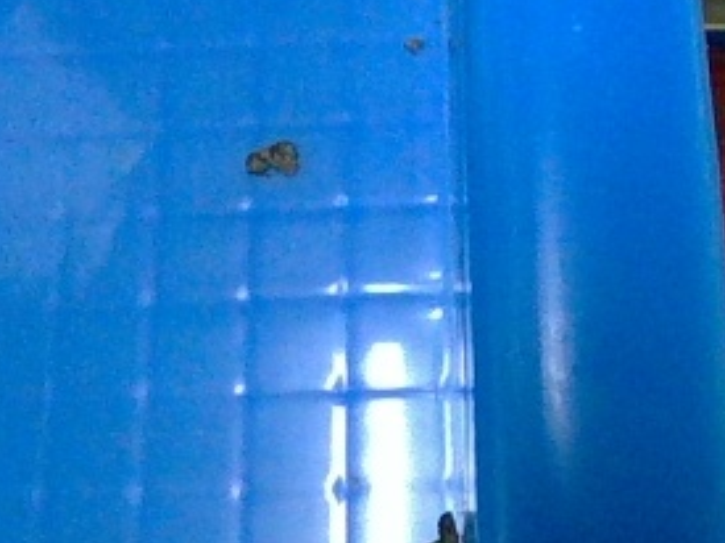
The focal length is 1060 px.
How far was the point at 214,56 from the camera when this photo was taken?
260 millimetres

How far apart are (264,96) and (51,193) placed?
5.4cm

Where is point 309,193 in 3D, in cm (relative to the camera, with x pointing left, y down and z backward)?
(1.2, -1.8, -24.7)

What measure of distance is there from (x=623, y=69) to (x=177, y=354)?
0.576 feet

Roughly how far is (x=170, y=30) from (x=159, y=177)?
38 mm

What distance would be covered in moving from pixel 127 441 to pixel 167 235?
48 mm

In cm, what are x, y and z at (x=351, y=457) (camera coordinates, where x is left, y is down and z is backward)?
(0.2, 3.9, -22.3)

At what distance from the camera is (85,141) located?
0.843ft

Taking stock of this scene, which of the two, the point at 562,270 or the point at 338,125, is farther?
the point at 338,125

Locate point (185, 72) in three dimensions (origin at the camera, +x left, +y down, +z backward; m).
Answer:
(0.042, -0.047, -0.260)

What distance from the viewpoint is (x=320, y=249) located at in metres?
0.24

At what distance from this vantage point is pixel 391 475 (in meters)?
0.22

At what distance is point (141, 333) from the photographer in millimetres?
239

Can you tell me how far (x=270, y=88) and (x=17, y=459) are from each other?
0.334 feet

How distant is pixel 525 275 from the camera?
0.236 ft

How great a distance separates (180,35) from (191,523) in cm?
11.7

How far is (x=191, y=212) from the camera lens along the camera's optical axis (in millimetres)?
249

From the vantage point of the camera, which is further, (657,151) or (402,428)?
(402,428)

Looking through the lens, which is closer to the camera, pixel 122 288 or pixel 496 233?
pixel 496 233

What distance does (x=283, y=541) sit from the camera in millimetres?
218

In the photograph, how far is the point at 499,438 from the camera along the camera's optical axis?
70mm
